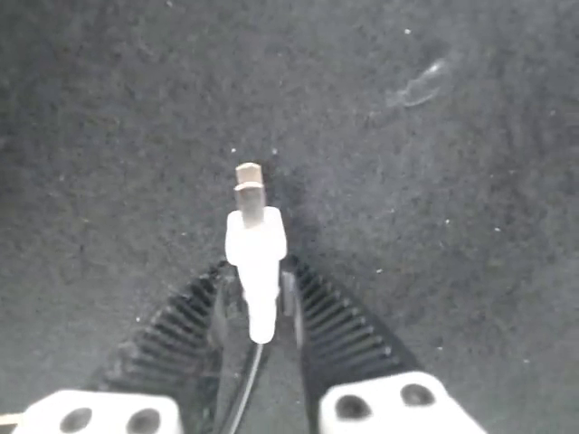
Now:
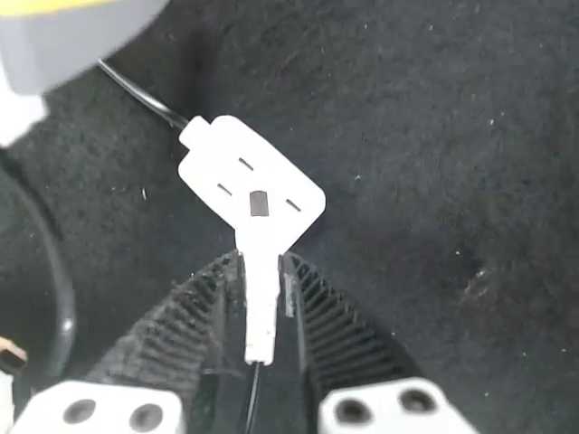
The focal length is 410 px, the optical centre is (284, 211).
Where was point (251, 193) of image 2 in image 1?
moved
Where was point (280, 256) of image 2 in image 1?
moved
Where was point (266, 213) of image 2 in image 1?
moved
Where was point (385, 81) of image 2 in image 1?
out of view
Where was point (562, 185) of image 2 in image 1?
out of view
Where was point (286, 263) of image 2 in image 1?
moved
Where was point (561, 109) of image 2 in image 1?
out of view
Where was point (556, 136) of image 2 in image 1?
out of view
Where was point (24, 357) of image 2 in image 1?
out of view
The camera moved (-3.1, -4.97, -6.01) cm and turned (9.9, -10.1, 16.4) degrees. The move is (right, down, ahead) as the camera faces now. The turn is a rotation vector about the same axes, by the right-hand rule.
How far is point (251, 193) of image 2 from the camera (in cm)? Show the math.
Same point in image 1: it moved, so can't triangulate
Depth ≈ 13.0 cm
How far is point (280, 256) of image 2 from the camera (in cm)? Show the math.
Same point in image 1: it moved, so can't triangulate
Depth ≈ 12.9 cm
